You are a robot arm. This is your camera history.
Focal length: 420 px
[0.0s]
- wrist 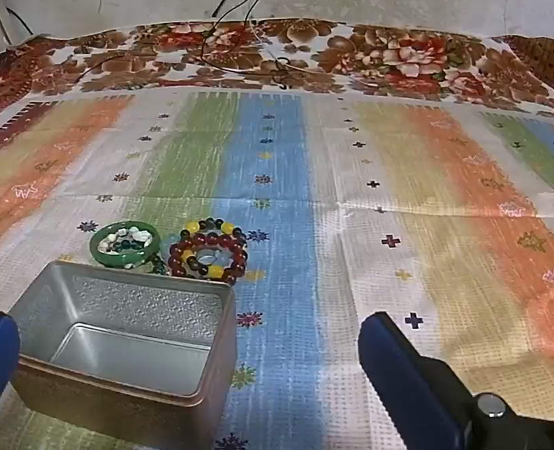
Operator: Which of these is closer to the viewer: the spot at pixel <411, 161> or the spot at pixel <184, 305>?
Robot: The spot at pixel <184, 305>.
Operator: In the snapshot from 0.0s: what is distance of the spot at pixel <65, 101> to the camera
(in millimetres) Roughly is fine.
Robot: 798 millimetres.
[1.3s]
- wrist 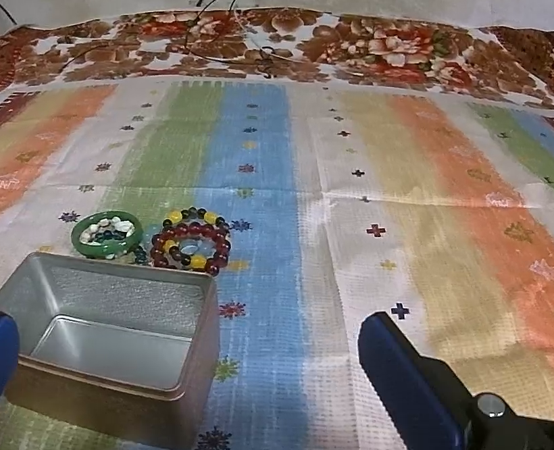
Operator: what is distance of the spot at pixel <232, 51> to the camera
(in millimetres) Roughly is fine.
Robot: 982 millimetres.
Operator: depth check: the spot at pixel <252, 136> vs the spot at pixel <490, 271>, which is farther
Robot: The spot at pixel <252, 136>.
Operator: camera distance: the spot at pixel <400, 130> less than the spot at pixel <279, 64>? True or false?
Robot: True.
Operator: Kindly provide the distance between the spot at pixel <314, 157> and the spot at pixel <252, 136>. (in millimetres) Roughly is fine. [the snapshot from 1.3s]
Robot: 104 millimetres.
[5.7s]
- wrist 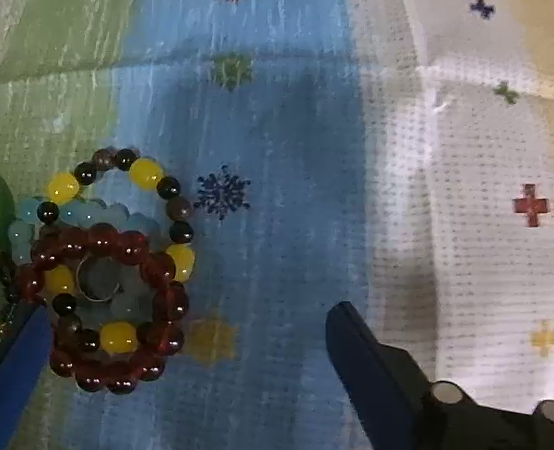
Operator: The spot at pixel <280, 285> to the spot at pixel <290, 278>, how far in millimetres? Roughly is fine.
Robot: 5 millimetres.
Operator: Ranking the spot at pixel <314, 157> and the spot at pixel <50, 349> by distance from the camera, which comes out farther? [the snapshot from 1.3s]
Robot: The spot at pixel <314, 157>.
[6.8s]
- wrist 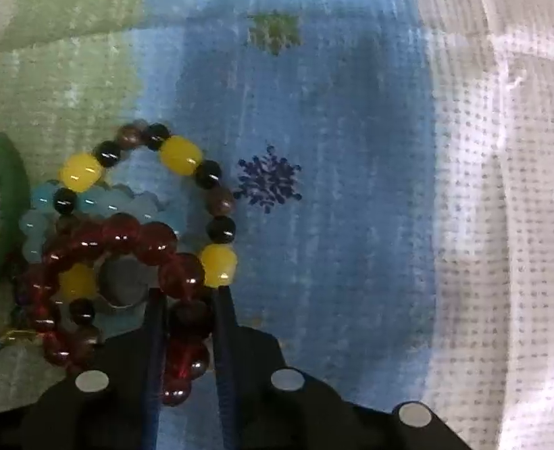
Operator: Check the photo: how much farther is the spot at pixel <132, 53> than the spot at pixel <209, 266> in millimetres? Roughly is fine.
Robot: 22 millimetres.
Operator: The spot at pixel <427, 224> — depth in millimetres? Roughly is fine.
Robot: 133 millimetres.
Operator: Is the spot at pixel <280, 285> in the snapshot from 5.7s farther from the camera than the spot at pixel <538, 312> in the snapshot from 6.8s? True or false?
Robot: True.
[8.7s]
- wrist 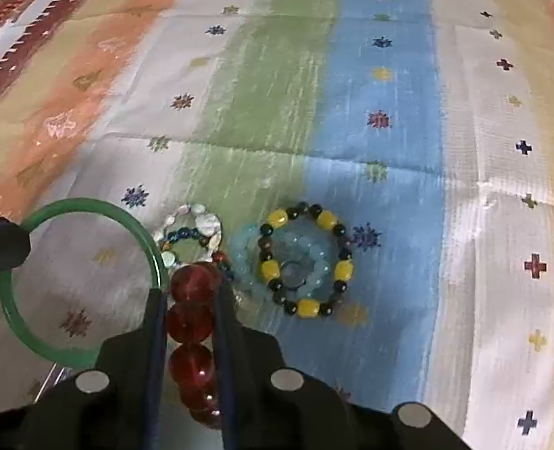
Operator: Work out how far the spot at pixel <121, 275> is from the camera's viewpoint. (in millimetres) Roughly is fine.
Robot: 300 millimetres.
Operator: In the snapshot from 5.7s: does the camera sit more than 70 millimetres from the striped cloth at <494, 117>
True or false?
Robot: True.
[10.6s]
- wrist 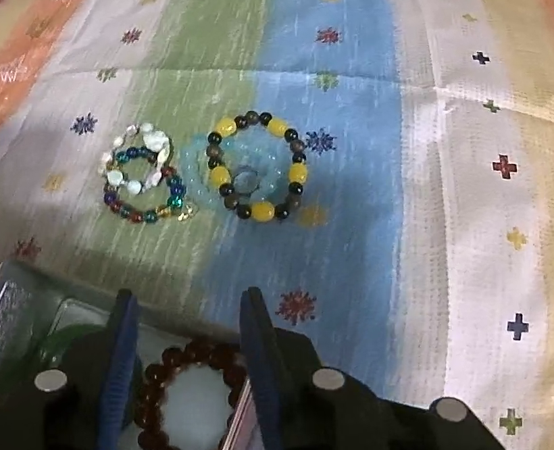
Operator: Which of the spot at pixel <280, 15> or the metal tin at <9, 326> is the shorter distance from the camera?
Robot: The metal tin at <9, 326>.
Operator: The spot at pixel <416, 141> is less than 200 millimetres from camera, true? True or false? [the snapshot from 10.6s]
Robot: False.
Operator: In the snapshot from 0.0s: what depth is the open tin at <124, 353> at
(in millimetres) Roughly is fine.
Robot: 292 millimetres.
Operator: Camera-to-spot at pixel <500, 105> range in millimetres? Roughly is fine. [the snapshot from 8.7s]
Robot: 355 millimetres.
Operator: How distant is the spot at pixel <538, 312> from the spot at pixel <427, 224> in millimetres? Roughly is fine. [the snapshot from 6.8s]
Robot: 54 millimetres.
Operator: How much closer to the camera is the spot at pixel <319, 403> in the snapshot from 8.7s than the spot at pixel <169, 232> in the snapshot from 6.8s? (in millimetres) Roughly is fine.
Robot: 56 millimetres.
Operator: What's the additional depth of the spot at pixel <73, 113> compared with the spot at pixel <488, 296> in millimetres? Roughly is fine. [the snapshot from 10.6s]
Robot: 86 millimetres.
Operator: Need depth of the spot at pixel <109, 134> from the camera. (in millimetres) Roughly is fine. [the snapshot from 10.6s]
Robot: 304 millimetres.
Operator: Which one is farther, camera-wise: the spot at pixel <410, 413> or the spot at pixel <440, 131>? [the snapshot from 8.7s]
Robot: The spot at pixel <440, 131>.
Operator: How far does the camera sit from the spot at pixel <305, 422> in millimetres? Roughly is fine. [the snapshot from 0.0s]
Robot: 253 millimetres.
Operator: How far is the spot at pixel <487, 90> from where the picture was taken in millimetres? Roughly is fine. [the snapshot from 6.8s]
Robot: 140 millimetres.
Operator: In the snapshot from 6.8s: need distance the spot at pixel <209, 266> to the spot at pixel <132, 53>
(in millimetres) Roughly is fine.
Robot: 94 millimetres.
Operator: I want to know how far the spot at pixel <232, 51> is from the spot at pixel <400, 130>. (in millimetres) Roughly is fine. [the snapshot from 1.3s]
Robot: 533 millimetres.
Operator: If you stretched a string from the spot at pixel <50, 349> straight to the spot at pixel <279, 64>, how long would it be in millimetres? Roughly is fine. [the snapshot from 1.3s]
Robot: 840 millimetres.
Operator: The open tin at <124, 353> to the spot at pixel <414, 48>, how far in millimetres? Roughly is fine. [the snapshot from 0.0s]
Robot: 1020 millimetres.
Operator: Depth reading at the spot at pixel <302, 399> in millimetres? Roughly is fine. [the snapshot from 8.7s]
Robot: 72 millimetres.
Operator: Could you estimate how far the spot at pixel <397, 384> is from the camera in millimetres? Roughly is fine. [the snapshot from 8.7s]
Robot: 244 millimetres.
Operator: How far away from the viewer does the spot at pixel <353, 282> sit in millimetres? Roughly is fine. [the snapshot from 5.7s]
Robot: 157 millimetres.
